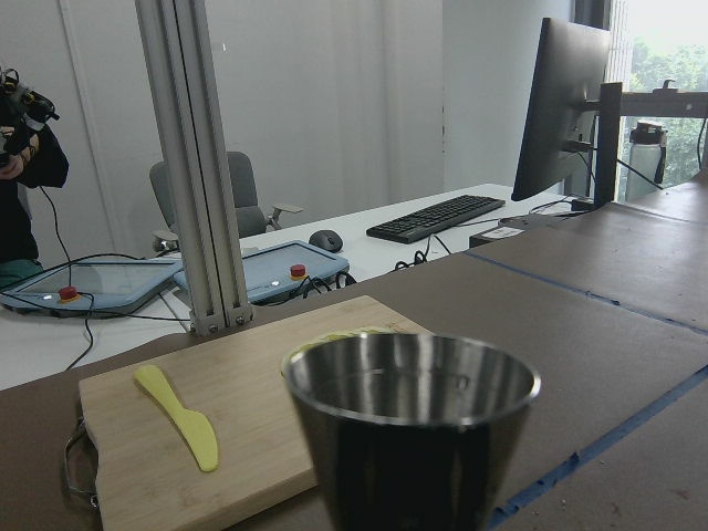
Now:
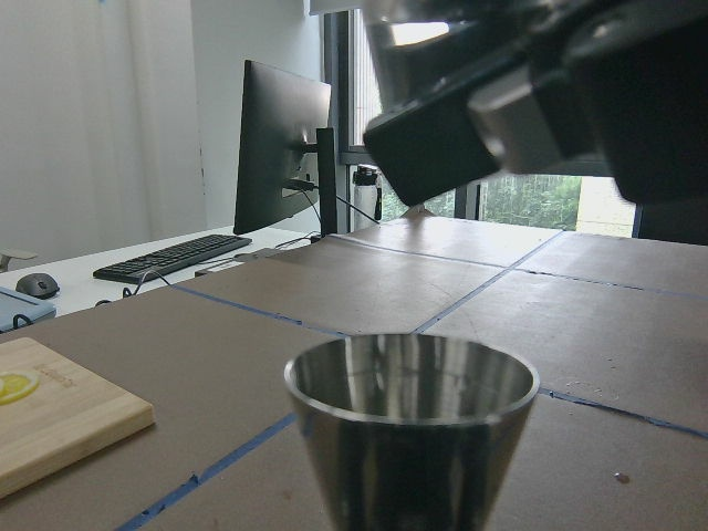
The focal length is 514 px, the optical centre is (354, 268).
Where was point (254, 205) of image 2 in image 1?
[532, 169]
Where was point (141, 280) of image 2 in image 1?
[410, 240]
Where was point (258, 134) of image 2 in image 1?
[546, 96]
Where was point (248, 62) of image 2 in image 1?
[547, 20]
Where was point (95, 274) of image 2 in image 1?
[368, 232]
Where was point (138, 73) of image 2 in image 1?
[387, 34]
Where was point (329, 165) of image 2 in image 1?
[612, 125]
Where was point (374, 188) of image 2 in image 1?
[657, 147]
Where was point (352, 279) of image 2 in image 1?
[658, 256]
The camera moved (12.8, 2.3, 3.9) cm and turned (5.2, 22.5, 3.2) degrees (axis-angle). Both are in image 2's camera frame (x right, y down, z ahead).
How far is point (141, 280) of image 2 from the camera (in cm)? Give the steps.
Same point in image 1: (410, 240)
Lens distortion: small
Corrected for the turn = (410, 240) rotated by (-5.2, -22.5, -3.2) degrees = (203, 290)
Disparity in x = 203 - 141 = 62 px
Pixels from centre = 203 - 354 = -151 px
Depth = (focal length * move right - pixels from centre * move ahead) / disparity = (514 * 12.8 - (-151) * 3.9) / 62 = (6579.2 - (-588.9)) / 62 = 7168.1 / 62 = 115.6 cm
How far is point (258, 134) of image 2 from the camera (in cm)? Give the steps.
Same point in image 1: (546, 96)
Lens distortion: small
Corrected for the turn = (546, 96) rotated by (-5.2, -22.5, -3.2) degrees = (326, 151)
Disparity in x = 326 - 258 = 68 px
Pixels from centre = 326 - 354 = -28 px
Depth = (focal length * move right - pixels from centre * move ahead) / disparity = (514 * 12.8 - (-28) * 3.9) / 68 = (6579.2 - (-109.2)) / 68 = 6688.4 / 68 = 98.4 cm
